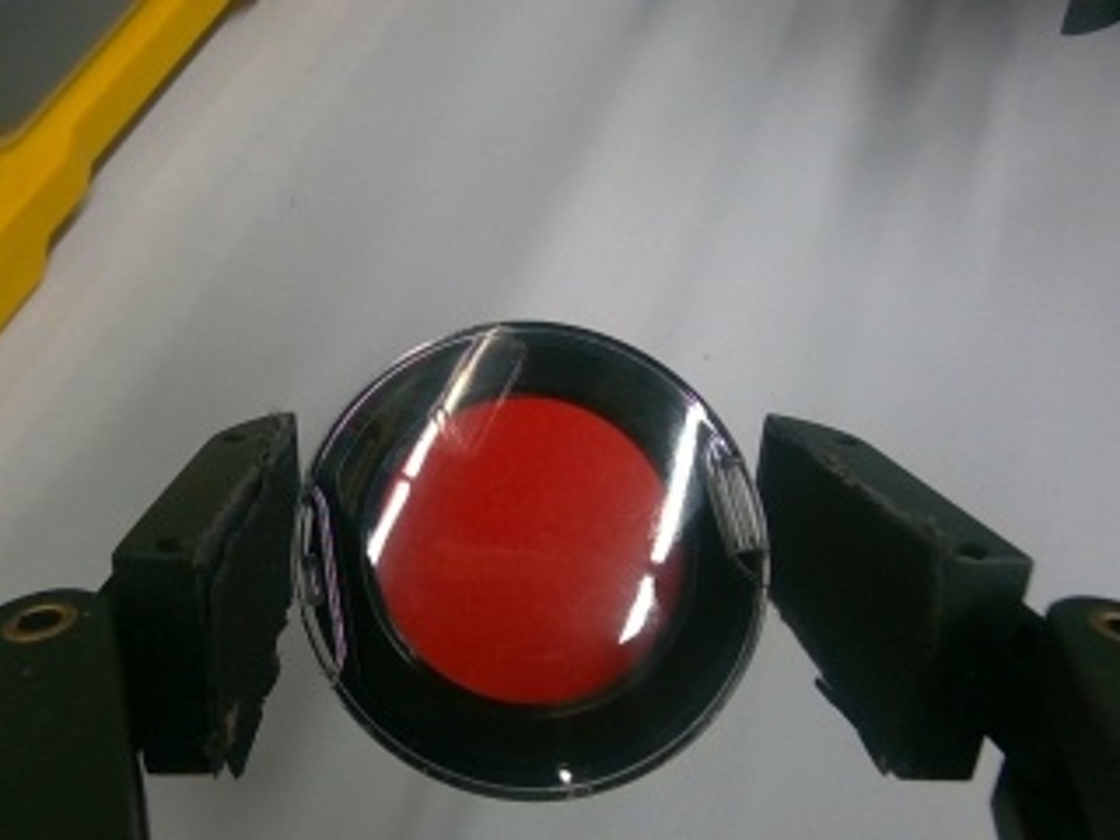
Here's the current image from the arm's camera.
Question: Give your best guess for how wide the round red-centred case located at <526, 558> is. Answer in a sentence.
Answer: The round red-centred case located at <526, 558> has a width of 2.1 in.

